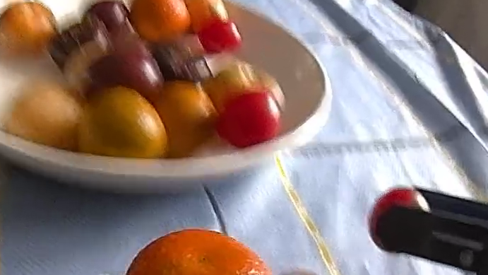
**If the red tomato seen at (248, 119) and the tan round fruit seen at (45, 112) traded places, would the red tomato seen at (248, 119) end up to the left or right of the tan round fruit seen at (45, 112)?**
Left.

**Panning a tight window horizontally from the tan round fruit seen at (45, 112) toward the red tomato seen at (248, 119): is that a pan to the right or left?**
Right.

